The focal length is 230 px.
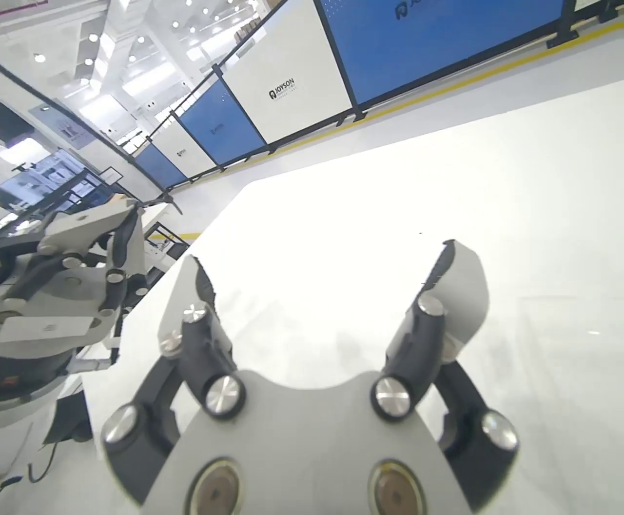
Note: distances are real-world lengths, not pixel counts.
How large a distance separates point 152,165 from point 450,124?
17.179 feet

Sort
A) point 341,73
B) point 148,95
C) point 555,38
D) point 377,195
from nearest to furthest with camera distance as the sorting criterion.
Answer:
point 377,195 < point 555,38 < point 341,73 < point 148,95

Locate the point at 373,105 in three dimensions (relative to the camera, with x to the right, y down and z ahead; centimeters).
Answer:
(59.1, -145.5, 225.9)

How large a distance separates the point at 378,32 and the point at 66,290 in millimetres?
2541

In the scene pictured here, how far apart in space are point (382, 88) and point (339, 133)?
0.554 m

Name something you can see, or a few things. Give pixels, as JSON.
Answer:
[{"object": "zip tie", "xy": [156, 200]}]

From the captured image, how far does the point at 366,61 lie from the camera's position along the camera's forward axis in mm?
1986

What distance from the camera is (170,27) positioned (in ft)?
12.881

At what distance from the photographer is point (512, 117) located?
0.929 feet

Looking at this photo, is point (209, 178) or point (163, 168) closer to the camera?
point (209, 178)

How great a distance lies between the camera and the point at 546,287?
16.2 cm

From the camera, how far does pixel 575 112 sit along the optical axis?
0.238m

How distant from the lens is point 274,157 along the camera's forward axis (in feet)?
9.400

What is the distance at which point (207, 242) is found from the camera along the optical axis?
546 millimetres

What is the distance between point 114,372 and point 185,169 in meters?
4.802

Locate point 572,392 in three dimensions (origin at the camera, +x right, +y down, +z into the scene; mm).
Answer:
(146, 83, 125)

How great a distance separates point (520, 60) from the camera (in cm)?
151.1

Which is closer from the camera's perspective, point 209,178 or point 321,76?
point 321,76
